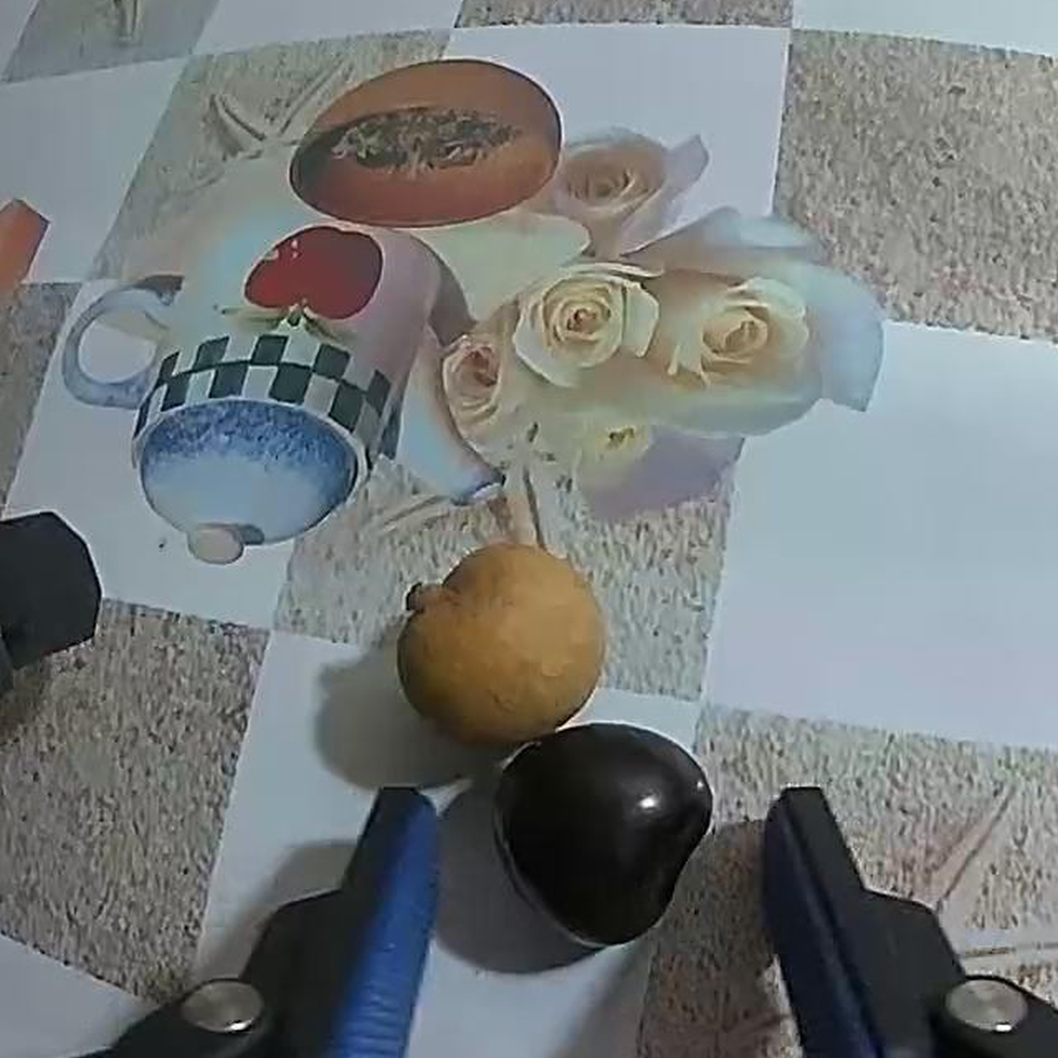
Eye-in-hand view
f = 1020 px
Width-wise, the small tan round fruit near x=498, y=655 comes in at 1.0 in.
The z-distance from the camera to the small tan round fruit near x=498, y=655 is 4.8 in.
